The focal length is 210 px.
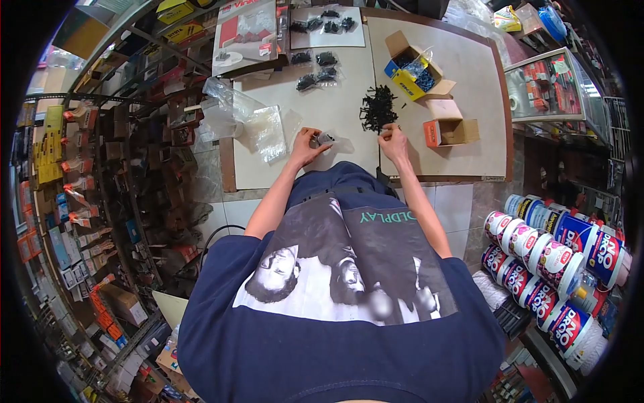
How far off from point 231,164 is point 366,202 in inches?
19.66

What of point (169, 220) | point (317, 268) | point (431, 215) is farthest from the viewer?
point (169, 220)

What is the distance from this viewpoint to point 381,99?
0.579 metres

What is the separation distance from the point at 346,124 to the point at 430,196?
3.699 ft

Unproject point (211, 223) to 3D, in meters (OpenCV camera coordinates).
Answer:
(-0.892, 0.177, 1.457)

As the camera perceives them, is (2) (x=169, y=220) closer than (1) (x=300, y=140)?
No

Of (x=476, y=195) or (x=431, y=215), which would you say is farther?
(x=476, y=195)

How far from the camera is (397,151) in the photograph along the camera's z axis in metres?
0.493

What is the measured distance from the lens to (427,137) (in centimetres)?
58.9

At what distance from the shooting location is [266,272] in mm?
207

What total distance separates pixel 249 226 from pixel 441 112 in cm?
62.1

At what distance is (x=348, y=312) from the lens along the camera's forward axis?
0.165 metres

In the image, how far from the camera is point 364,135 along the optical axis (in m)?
0.608

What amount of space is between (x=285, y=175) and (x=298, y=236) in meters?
0.261

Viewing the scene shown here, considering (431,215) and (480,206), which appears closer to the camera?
(431,215)

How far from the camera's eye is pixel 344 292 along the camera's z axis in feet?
0.597

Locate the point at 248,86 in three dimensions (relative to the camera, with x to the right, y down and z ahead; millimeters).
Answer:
(-249, -376, 571)

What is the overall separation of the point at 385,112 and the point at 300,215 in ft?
1.557

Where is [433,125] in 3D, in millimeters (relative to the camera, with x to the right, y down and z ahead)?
(333, -228, 536)

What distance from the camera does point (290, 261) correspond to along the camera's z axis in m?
0.226

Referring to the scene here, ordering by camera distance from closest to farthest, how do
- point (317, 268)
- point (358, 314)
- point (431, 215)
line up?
1. point (358, 314)
2. point (317, 268)
3. point (431, 215)

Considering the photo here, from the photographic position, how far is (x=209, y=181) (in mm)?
1427

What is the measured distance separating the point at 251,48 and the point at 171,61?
0.939 m
